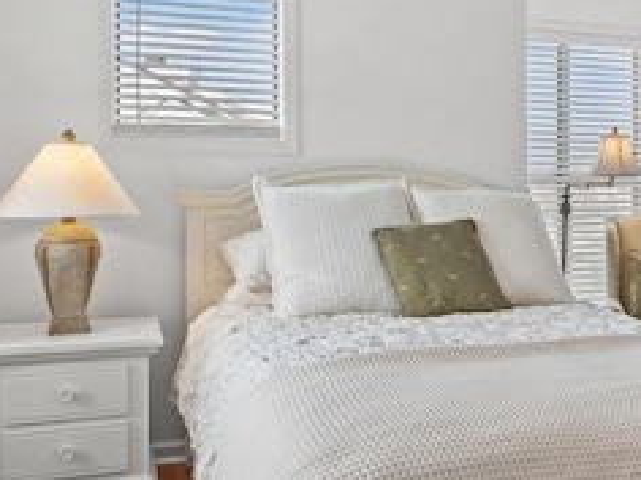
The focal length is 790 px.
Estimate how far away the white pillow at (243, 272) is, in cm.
319.0
